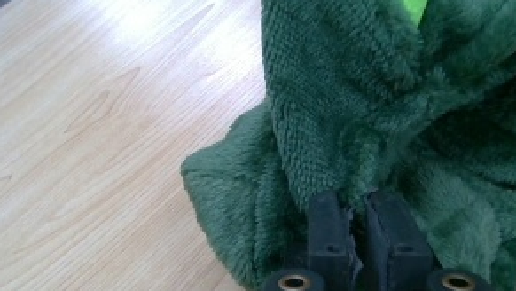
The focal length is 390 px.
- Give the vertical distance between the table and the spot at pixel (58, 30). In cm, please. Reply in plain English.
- Its height is 0.0cm.
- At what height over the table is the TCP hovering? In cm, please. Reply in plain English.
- I'd estimate 4.9cm.
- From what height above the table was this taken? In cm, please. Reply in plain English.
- It's 15.1cm up.
